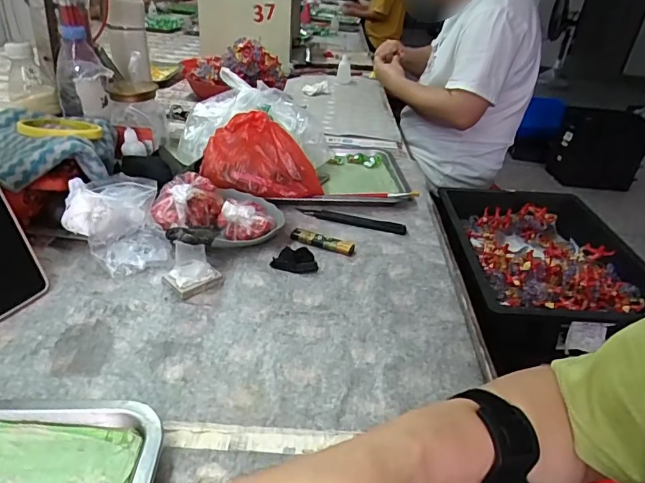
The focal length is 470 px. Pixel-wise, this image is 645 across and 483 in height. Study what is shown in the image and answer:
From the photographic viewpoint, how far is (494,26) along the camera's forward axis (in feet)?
3.238

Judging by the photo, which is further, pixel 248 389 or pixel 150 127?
pixel 150 127

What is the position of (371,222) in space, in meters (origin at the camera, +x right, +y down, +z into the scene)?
(0.065, -0.026, 0.625)

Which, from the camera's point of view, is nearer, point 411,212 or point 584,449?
point 584,449

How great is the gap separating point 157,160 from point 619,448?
0.594 metres

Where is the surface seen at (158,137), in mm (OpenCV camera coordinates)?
(-241, -153, 689)

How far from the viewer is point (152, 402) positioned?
1.198 feet

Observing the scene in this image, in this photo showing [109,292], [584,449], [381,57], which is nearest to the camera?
[584,449]

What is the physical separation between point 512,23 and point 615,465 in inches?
37.35

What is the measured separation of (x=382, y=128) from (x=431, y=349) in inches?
25.62

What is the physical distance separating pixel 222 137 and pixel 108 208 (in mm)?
184

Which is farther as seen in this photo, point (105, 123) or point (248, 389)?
point (105, 123)

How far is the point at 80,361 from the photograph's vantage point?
1.294 ft

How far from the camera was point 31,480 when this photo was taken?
30.3 cm

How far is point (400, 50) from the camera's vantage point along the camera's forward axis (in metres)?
1.204

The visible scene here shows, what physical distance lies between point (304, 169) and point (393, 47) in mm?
694

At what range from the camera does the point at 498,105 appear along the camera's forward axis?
1100 mm

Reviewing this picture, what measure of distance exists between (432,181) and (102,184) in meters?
0.856

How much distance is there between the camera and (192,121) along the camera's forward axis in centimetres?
74.6

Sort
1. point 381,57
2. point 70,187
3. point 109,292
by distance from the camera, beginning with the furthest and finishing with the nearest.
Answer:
1. point 381,57
2. point 70,187
3. point 109,292

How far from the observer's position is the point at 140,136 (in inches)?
26.17

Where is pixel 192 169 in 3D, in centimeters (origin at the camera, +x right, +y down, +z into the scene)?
(-16.6, -9.2, 59.6)

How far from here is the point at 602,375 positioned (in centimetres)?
28.8
